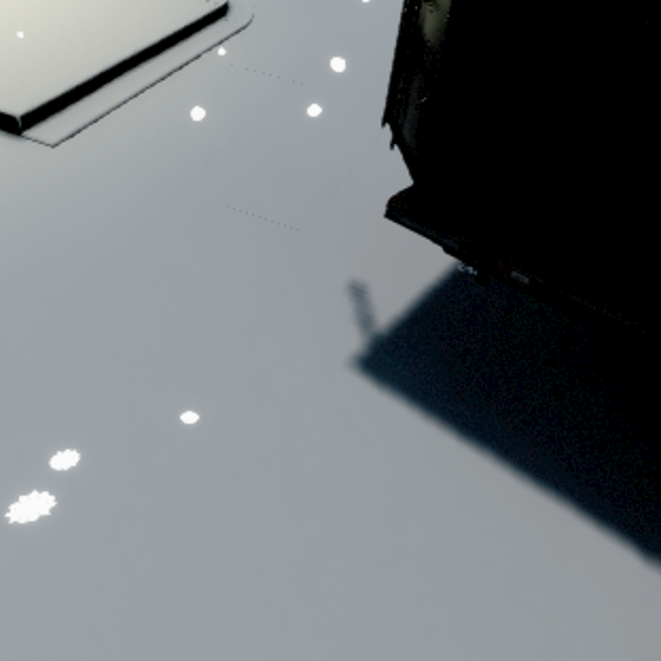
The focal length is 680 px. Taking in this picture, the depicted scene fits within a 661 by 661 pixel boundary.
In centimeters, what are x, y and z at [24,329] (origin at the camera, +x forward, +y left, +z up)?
(501, 230, 3)

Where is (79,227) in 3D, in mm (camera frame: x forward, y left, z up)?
(5935, 2267, 943)

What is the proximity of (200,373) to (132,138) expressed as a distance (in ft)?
11.5

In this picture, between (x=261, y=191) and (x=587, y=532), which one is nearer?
(x=587, y=532)

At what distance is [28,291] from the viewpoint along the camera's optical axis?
530cm

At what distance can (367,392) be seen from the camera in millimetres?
4997

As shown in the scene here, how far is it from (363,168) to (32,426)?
4317mm

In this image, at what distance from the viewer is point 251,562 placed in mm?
4005

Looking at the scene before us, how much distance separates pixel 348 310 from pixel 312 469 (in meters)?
1.55

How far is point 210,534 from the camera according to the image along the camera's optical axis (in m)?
4.09

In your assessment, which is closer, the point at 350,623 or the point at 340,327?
the point at 350,623

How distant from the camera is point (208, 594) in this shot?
385 centimetres

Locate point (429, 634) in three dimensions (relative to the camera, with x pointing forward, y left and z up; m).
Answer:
(3.86, -0.51, -1.58)

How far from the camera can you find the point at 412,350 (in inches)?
211

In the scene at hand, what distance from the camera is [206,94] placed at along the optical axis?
26.5 feet

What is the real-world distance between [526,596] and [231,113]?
5.96 meters

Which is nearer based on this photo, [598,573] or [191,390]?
[598,573]

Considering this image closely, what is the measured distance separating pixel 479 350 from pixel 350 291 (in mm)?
1150

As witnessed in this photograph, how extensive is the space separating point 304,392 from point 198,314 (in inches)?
43.4

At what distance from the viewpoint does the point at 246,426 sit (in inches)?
183

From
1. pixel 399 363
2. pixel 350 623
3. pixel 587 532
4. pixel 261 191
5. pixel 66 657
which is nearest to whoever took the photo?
pixel 66 657

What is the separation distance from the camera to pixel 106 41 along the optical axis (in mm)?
8295

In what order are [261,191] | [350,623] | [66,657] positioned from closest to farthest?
[66,657] < [350,623] < [261,191]
